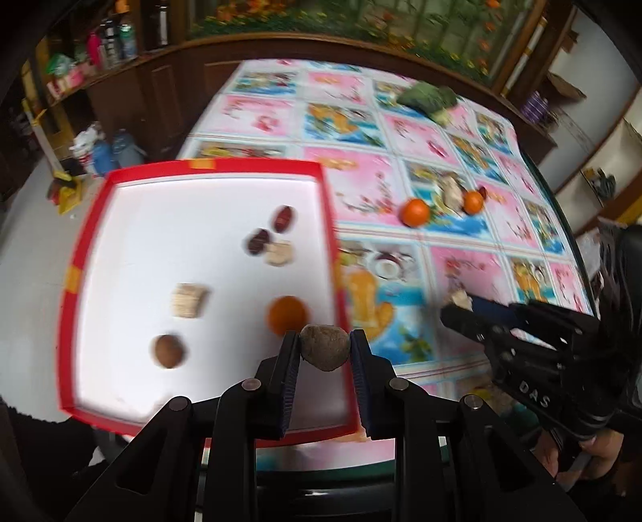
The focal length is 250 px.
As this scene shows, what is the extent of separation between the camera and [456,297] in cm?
17.5

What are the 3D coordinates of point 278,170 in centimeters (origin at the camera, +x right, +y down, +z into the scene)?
(-5.2, -11.7, 25.5)

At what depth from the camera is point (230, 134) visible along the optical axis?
0.293 meters

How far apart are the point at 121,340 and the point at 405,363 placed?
259 millimetres

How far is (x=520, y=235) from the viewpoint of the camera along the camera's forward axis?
12.57 inches

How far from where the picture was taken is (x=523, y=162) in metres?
0.475

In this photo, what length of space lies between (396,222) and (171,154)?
160.0cm

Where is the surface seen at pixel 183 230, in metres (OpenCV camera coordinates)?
(-0.139, -0.044, 0.212)

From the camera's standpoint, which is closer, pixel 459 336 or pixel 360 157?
pixel 459 336

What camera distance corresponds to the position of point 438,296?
0.241 metres

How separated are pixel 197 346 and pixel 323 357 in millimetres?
120

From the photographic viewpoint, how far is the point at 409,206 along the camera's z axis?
0.829 ft

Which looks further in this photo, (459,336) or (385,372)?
(459,336)

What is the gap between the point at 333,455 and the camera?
0.535 feet

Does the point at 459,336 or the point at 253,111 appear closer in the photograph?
the point at 459,336

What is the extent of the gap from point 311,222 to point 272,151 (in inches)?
5.21

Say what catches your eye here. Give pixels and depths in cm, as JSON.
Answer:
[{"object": "red tray", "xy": [216, 166], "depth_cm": 23.5}]

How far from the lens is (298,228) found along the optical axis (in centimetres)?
24.0
